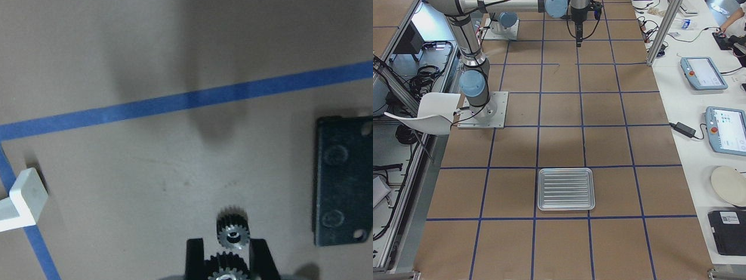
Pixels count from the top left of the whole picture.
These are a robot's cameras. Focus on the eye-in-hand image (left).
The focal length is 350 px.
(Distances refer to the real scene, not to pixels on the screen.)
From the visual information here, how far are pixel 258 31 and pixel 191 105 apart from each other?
5.1 cm

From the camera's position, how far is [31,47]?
0.176 m

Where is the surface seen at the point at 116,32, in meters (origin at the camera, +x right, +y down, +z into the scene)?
(-0.034, -0.053, 0.173)

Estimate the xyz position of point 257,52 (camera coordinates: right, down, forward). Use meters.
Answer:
(0.036, -0.044, 0.176)

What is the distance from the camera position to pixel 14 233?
222mm

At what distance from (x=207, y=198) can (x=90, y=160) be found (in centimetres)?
7.1

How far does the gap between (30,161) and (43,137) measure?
1.8 centimetres

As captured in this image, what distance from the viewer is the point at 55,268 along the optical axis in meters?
0.233

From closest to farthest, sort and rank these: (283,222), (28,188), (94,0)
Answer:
(94,0)
(28,188)
(283,222)

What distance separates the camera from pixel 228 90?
18.3cm

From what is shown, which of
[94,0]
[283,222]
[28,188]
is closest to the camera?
[94,0]

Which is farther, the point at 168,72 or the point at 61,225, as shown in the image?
the point at 61,225

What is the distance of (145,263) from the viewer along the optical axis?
0.755ft

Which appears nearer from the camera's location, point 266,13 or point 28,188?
point 266,13

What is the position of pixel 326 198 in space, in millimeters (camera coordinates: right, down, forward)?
(81, 34, 201)

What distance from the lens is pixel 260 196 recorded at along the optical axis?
8.23 inches

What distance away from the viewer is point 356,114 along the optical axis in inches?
7.39

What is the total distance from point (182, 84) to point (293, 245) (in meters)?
0.126

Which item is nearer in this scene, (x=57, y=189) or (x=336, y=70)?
(x=336, y=70)

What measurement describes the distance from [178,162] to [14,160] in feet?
0.305

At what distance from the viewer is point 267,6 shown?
16.7 centimetres

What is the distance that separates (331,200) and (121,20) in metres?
0.152

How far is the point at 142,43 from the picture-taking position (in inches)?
6.87
